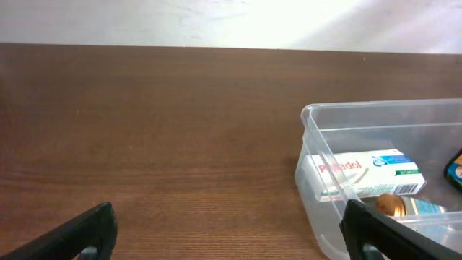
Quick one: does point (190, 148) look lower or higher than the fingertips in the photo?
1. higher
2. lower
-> 1.
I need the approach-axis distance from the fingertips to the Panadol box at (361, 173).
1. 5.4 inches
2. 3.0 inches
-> 1.
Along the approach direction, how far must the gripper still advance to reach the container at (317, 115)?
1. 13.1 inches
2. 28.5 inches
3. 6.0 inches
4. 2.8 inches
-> 3.
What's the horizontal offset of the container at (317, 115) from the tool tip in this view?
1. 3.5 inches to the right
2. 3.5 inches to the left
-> 1.
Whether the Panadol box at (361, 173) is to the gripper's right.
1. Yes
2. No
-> 1.
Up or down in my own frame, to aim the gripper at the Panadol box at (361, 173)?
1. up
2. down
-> 2.
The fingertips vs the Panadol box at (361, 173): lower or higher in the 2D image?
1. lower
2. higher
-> 1.
